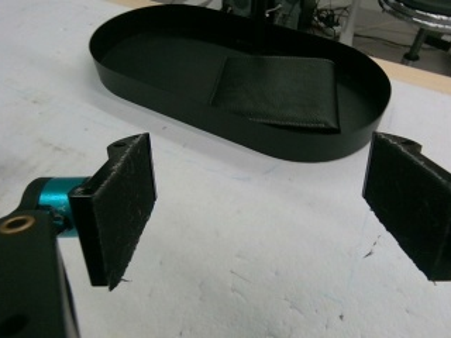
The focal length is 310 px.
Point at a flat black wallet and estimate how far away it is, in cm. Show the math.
Location: (278, 90)
Edge pixels: (213, 89), (336, 94)
Size in the image = √((336 − 213)² + (94 − 89)²) = 123 px
Physical size ≈ 11.0 cm
Distance = focal length × physical size / size in the image = 310 × 11.0 / 123 = 27.7 cm
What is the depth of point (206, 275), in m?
0.180
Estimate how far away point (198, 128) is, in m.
0.262
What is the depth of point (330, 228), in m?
0.202
